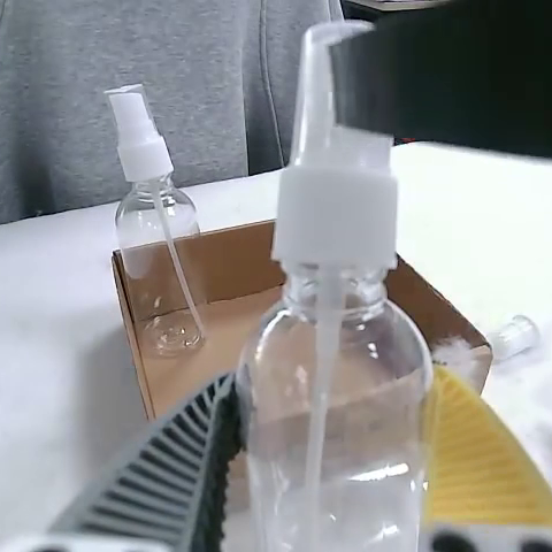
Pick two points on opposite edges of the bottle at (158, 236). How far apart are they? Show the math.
Physical size ~ 15.1 cm
Edges: (137, 85), (175, 353)
Apparent size = sqrt((175 - 137)**2 + (353 - 85)**2) = 271 px
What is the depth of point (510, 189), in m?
0.49
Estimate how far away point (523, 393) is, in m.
0.28
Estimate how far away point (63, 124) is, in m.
0.42
